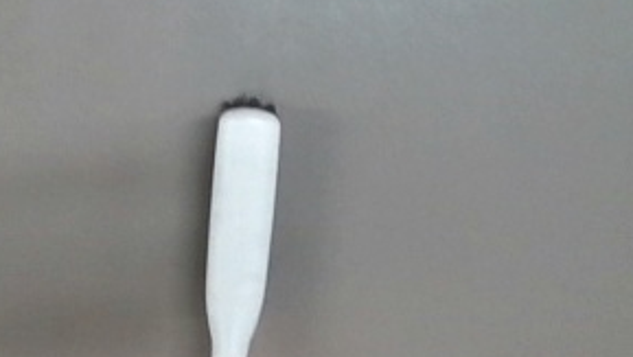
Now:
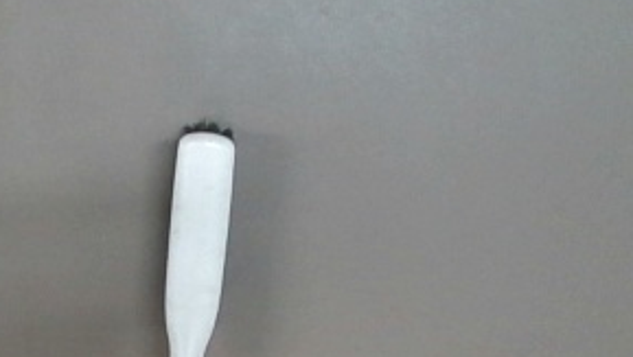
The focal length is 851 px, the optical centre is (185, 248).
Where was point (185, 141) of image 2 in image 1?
[225, 117]
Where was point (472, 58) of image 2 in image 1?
[536, 21]
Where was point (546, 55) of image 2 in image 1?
[618, 17]
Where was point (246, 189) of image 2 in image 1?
[291, 168]
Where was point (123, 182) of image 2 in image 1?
[158, 163]
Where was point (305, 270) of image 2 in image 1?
[355, 254]
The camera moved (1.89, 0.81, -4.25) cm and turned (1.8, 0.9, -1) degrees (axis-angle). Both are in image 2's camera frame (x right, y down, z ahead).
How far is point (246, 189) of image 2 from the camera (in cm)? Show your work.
Same point in image 1: (291, 168)
Lens distortion: small
With the camera's turn undone = (291, 168) rotated by (-1.8, -0.9, 1) degrees = (278, 197)
Disparity in x = 278 - 246 = 32 px
Pixels from centre = 278 - 185 = 93 px
Depth = (focal length * move right - pixels from centre * move ahead) / disparity = (851 * 1.89 - 93 * (-4.25)) / 32 = (1608.39 - (-395.25)) / 32 = 2003.64 / 32 = 62.6 cm
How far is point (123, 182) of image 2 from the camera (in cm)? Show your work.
Same point in image 1: (158, 163)
Lens distortion: small
With the camera's turn undone = (158, 163) rotated by (-1.8, -0.9, 1) degrees = (146, 189)
Disparity in x = 146 - 123 = 23 px
Pixels from centre = 146 - 185 = -39 px
Depth = (focal length * move right - pixels from centre * move ahead) / disparity = (851 * 1.89 - (-39) * (-4.25)) / 23 = (1608.39 - 165.75) / 23 = 1442.64 / 23 = 62.7 cm
